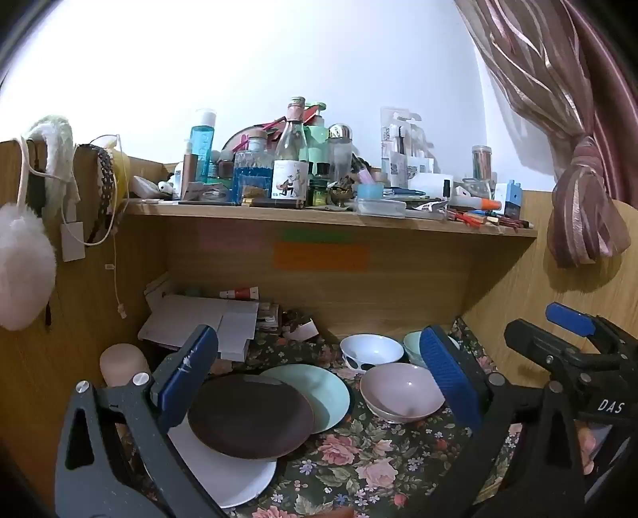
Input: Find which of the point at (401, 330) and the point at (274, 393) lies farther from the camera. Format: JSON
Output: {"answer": "point at (401, 330)"}
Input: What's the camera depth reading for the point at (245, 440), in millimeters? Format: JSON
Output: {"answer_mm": 281}
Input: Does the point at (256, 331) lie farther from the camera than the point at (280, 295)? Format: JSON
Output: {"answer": false}
